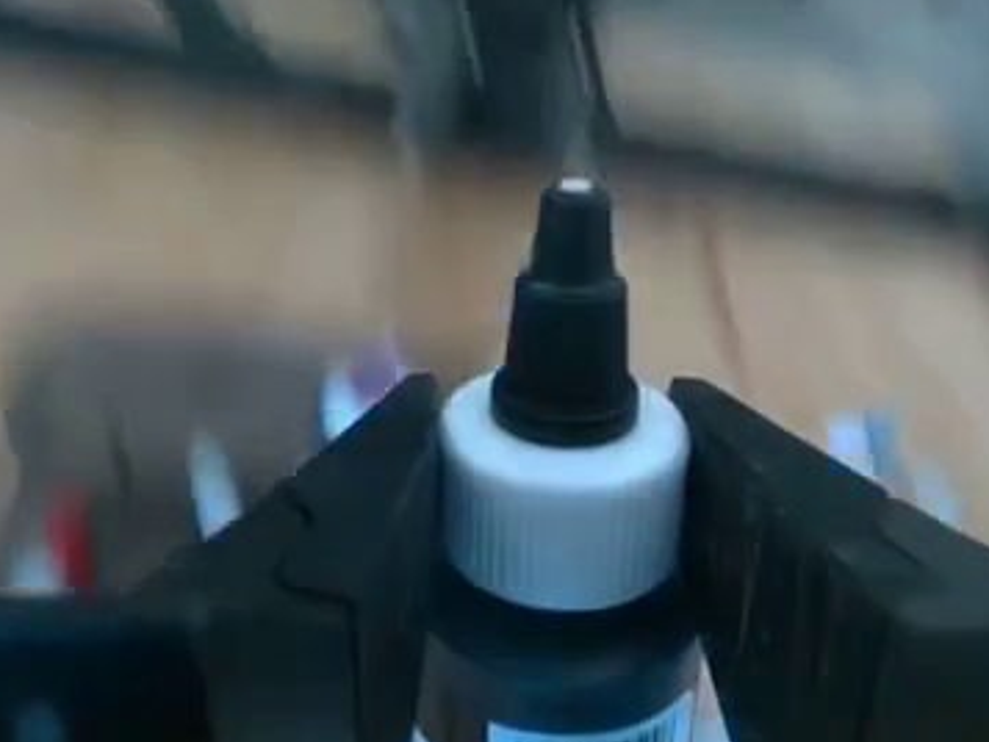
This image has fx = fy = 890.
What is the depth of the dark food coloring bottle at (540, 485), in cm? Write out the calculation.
Real size ≈ 2.3 cm
Edges: (444, 477), (679, 497)
Size in the image = √((679 − 444)² + (497 − 477)²) = 236 px
Depth = focal length × real size ÷ size in the image = 890 × 2.3 ÷ 236 = 8.7 cm
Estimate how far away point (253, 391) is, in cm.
37.5
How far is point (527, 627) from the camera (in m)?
0.084
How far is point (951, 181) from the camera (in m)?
0.636
